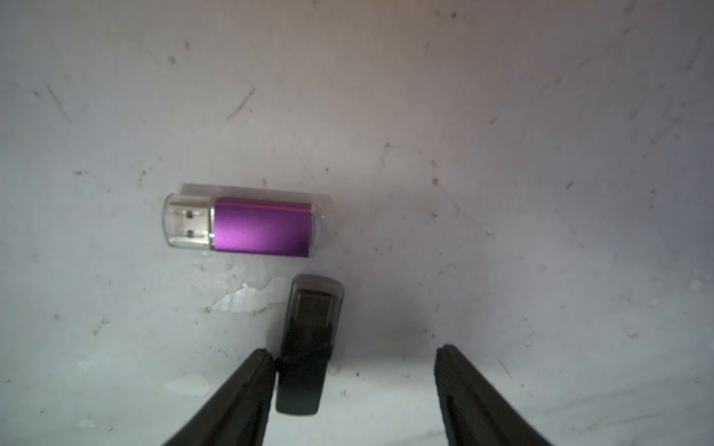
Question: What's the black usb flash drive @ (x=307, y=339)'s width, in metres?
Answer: 0.019m

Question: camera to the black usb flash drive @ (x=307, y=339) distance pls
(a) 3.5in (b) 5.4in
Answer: a

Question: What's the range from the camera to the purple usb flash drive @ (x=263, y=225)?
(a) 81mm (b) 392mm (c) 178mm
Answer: a

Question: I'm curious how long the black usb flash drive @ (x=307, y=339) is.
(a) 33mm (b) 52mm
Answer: b

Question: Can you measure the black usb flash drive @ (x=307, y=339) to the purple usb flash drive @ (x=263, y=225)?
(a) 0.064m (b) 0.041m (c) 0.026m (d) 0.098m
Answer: b

